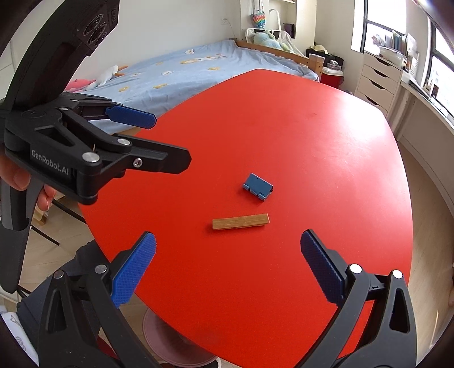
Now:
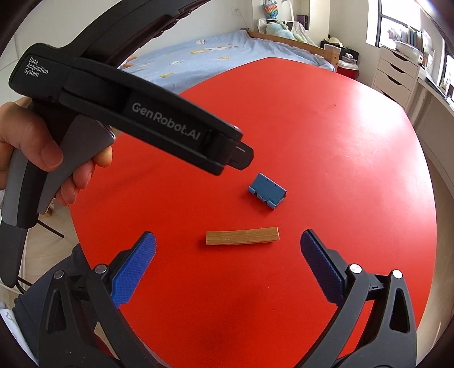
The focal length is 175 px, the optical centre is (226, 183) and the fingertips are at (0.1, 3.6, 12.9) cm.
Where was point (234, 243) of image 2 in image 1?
[235, 226]
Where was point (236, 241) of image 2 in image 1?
[236, 225]
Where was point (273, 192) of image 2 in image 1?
[262, 188]
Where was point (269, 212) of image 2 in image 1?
[261, 203]
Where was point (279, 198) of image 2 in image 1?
[267, 192]
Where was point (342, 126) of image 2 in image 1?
[321, 132]
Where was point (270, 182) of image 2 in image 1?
[260, 180]
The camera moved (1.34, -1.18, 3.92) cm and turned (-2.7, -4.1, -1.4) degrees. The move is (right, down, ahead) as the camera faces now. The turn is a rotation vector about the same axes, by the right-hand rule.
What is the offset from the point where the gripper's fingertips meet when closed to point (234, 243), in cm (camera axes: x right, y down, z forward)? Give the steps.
Match in image 1: (235, 226)
Lens distortion: small
Corrected for the turn = (235, 226) rotated by (2.7, 4.1, 1.4) degrees = (247, 218)
Disparity in y = 218 - 243 = -25 px
Pixels from centre = 218 - 183 = 35 px
Depth = (focal length * move down - pixels from centre * move ahead) / disparity = (175 * (-1.18) - 35 * 3.92) / (-25) = (-206.5 - 137.2) / (-25) = -343.7 / (-25) = 13.7 cm
Right of the camera: about 0.7 cm
Down from the camera: about 4.9 cm
From the fingertips = (right, down, depth) - fingertips = (0.7, 4.9, 13.7) - (0.1, 3.6, 12.9) = (0.6, 1.3, 0.8) cm
Between the fingers? maybe
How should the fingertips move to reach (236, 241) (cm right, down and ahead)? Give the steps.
Match in image 1: (236, 225)
Lens distortion: small
Corrected for the turn = (236, 225) rotated by (2.7, 4.1, 1.4) degrees = (248, 217)
Disparity in y = 217 - 241 = -24 px
Pixels from centre = 217 - 183 = 34 px
Depth = (focal length * move down - pixels from centre * move ahead) / disparity = (175 * (-1.18) - 34 * 3.92) / (-24) = (-206.5 - 133.28) / (-24) = -339.78 / (-24) = 14.2 cm
Right of the camera: about 0.8 cm
Down from the camera: about 4.9 cm
From the fingertips = (right, down, depth) - fingertips = (0.8, 4.9, 14.2) - (0.1, 3.6, 12.9) = (0.7, 1.3, 1.3) cm
Between the fingers? maybe
